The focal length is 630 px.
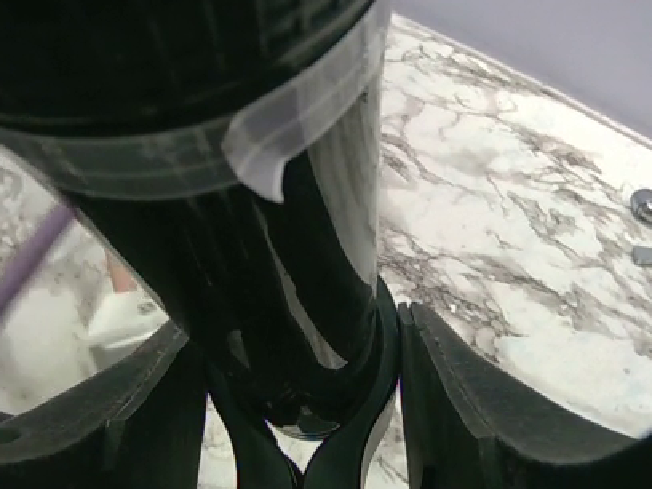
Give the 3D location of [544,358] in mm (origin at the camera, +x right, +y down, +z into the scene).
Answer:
(158, 83, 450)

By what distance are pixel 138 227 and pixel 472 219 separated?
505 mm

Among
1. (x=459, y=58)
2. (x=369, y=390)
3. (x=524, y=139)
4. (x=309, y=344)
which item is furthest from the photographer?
(x=459, y=58)

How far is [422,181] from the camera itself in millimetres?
591

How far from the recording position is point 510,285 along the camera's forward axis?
499 millimetres

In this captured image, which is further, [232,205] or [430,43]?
[430,43]

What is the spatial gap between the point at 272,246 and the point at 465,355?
4.7cm

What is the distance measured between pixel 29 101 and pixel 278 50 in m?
0.021

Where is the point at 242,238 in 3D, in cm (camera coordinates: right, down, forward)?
(-1.0, -0.1, 7.4)

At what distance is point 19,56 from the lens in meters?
0.046

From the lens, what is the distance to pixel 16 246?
538 mm

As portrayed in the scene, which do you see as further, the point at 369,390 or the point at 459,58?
the point at 459,58

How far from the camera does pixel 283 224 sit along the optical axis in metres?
0.075

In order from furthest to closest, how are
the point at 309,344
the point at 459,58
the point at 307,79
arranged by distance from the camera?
the point at 459,58
the point at 309,344
the point at 307,79

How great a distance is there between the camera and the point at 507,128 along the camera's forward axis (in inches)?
25.56

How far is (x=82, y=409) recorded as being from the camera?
0.087 meters

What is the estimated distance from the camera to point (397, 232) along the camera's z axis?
542 millimetres

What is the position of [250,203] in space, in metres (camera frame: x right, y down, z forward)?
(-0.008, -0.005, 0.069)

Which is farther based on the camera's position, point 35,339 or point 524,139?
point 524,139

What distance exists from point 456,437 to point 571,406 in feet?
1.257

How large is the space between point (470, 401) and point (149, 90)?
0.060 metres

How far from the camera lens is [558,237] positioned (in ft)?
1.760

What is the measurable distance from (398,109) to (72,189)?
63.4 centimetres
